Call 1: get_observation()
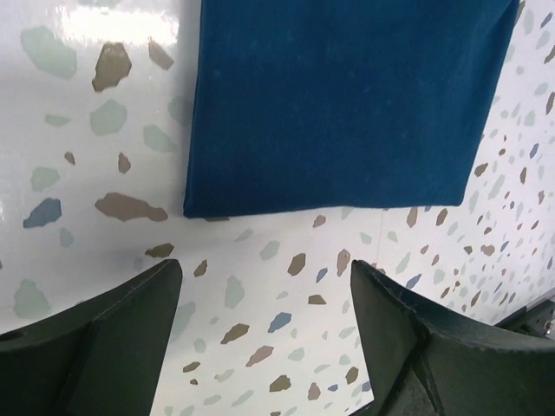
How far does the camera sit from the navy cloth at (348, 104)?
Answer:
18.3 centimetres
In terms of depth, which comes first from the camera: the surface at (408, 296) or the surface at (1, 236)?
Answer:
the surface at (408, 296)
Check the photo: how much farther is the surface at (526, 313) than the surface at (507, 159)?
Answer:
14.5 centimetres
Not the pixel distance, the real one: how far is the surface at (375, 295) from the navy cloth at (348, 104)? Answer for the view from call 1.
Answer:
11.2 centimetres
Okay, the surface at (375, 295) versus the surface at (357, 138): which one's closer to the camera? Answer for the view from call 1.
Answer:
the surface at (375, 295)
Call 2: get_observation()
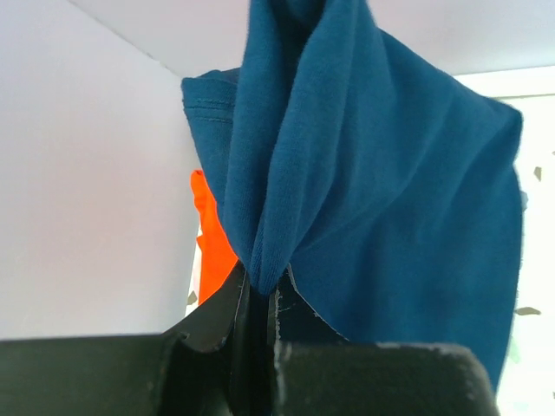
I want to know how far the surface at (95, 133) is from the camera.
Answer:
30.4 centimetres
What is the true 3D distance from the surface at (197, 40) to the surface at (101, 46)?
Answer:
8.7 centimetres
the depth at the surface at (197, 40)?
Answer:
30.2 centimetres
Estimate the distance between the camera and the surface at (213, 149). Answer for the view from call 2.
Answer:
12.8 centimetres
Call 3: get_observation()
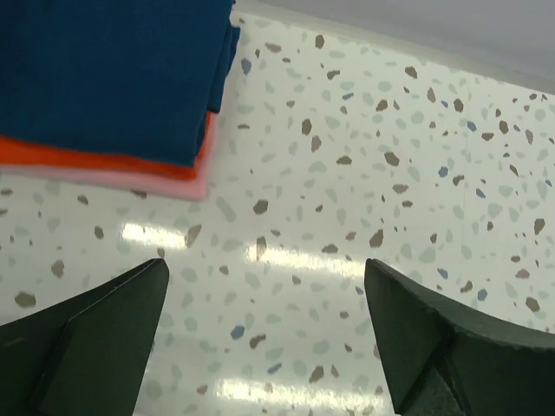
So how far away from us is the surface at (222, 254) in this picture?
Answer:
36.1 centimetres
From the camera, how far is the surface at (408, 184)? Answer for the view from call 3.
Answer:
41.4 centimetres
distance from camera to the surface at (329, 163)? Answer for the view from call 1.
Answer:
19.1 centimetres
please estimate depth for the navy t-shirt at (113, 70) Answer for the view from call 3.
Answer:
30.4 centimetres
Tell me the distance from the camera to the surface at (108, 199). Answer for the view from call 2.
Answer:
32.1 centimetres
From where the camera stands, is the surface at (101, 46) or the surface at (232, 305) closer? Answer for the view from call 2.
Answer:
the surface at (232, 305)
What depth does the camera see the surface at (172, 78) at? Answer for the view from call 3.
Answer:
31.3 centimetres
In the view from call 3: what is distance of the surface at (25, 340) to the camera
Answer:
6.7 centimetres
